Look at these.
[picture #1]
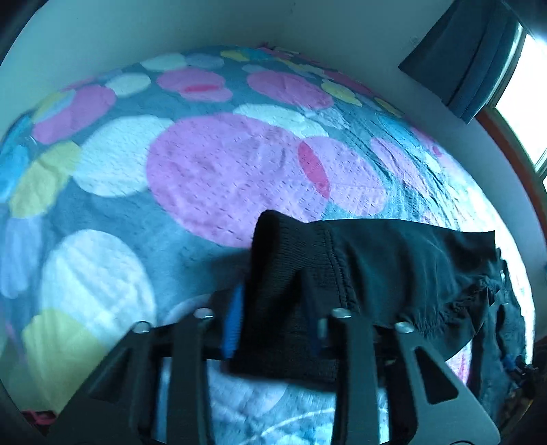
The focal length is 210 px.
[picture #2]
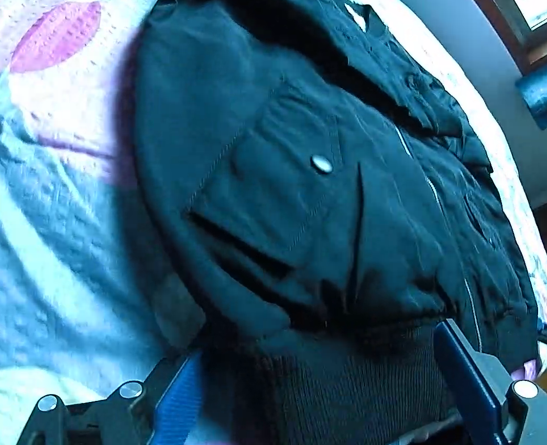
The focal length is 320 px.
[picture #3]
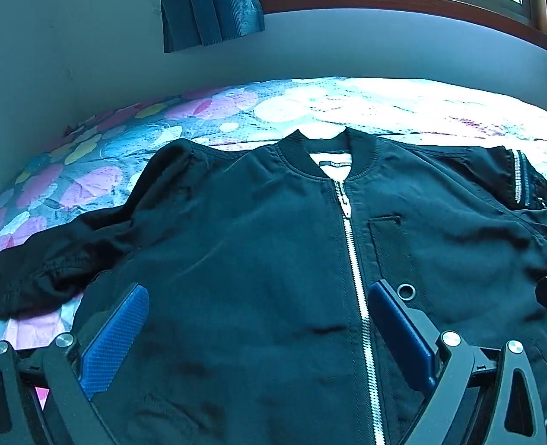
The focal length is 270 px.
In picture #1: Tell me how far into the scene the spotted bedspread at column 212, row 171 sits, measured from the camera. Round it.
0.18 metres

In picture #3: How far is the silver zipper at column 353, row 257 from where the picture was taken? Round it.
0.24 metres

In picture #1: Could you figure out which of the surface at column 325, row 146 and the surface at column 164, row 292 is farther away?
the surface at column 325, row 146

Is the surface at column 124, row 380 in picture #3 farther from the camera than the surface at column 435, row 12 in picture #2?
no

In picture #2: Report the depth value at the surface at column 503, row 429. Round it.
0.05 metres

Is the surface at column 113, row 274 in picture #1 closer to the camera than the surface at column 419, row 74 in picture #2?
yes

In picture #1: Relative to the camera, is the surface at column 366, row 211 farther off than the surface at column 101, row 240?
yes

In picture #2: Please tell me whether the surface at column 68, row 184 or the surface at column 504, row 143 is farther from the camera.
the surface at column 504, row 143

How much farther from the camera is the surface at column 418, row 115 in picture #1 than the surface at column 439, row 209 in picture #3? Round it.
0.37 metres

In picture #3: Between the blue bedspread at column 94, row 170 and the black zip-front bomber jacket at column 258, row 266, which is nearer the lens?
the black zip-front bomber jacket

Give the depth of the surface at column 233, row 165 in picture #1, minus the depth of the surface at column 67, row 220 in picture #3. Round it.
-0.16 metres

